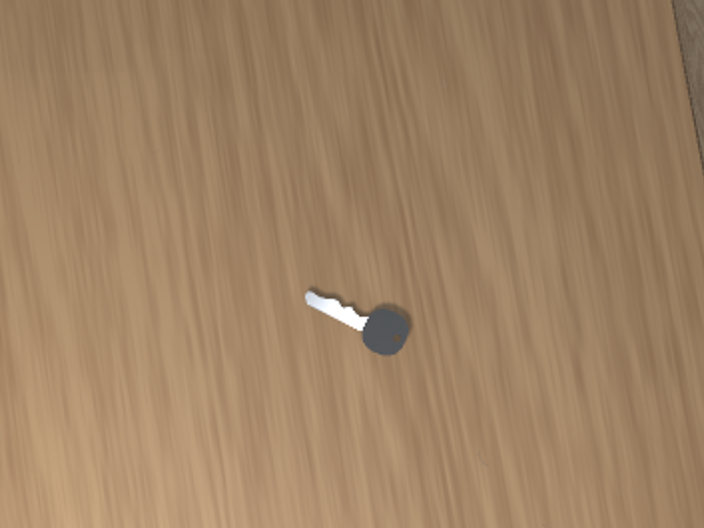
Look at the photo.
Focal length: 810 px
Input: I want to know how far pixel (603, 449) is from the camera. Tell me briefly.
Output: In this image, the depth of pixel (603, 449) is roughly 39.1cm.
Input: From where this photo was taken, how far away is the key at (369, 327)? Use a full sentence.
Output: The picture puts the key at (369, 327) at a depth of 40.2cm.
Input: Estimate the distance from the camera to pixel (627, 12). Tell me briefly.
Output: Pixel (627, 12) lies at roughly 41.8cm from the camera.
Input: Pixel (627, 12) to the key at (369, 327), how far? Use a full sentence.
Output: The actual distance between pixel (627, 12) and the key at (369, 327) is close to 20.3cm.
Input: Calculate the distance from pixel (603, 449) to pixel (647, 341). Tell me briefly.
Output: The straight-line distance between pixel (603, 449) and pixel (647, 341) is 5.7cm.
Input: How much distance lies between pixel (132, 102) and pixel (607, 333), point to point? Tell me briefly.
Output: Taking depth into account, pixel (132, 102) and pixel (607, 333) are 26.7cm apart.
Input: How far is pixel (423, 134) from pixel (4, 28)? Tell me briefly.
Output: Pixel (423, 134) and pixel (4, 28) are 22.6cm apart.
